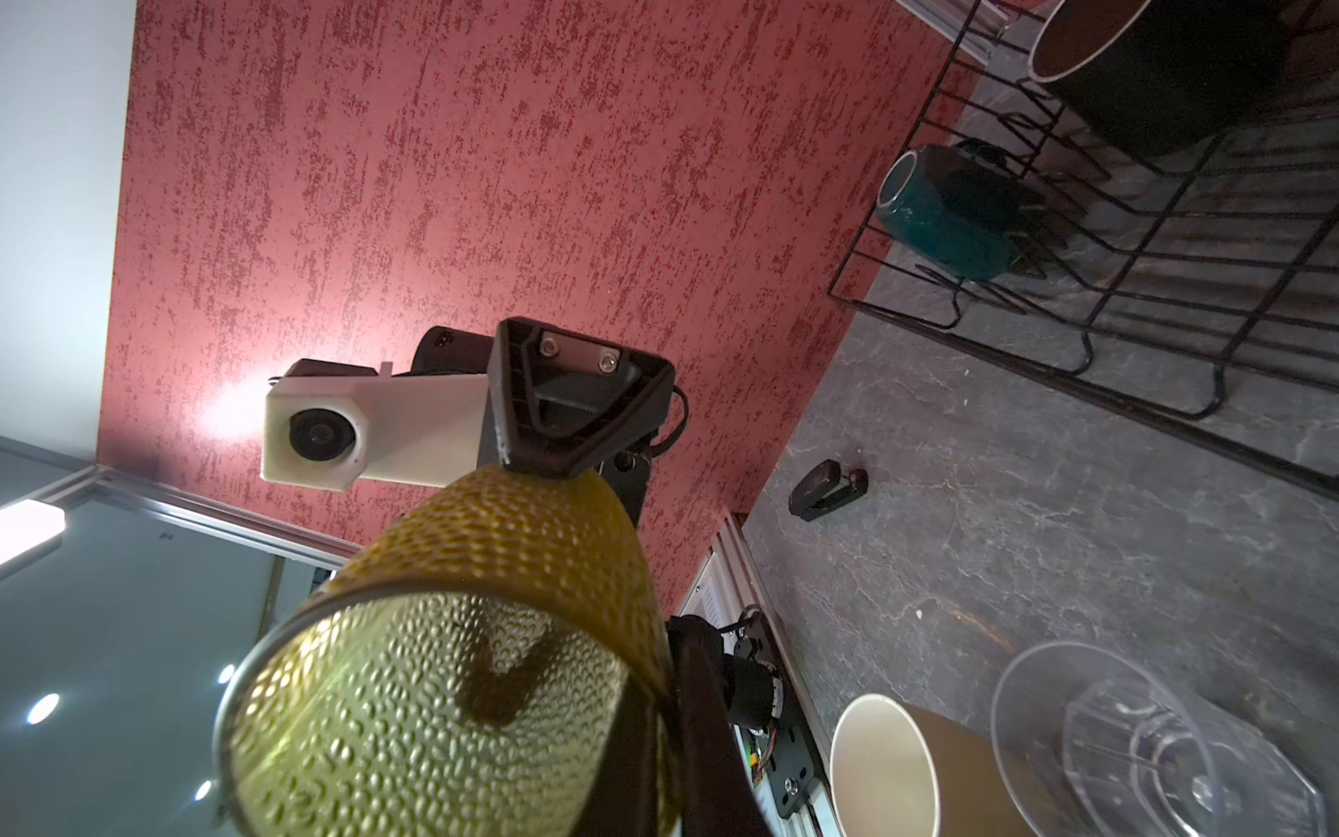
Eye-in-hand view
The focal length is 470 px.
Where, left or right, would the teal mug at (950, 207) be in a left-right mirrored copy of the picture?
Answer:
left
Is it untrue that the teal mug at (950, 207) is not right of the black mug at (1160, 68)?
Answer:
no
In a coordinate system for this image where y increases upward, would the black mug at (1160, 68) get a lower y value than the teal mug at (950, 207)?
Answer:
no
If each object's y is its pixel distance from the top edge of the image, which is nearer zero, the black mug at (1160, 68) or the teal mug at (950, 207)?
Answer:
the black mug
Suppose the lens faces north horizontally: is the dish rack at (1164, 306) more to the east or west of the image centre?
Answer:
east
